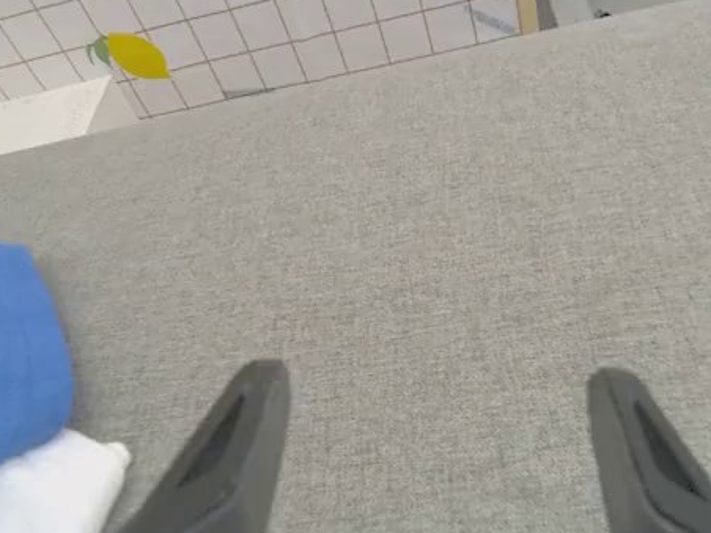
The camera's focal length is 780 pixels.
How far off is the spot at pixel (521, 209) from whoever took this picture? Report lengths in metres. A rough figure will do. 0.24 metres.
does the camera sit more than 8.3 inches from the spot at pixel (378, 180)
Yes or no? Yes.
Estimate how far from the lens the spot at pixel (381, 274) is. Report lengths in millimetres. 240 millimetres.
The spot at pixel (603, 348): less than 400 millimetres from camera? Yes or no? Yes.
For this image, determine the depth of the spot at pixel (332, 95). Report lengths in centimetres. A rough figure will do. 35 centimetres.
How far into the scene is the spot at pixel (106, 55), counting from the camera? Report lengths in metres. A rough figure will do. 0.90 metres.
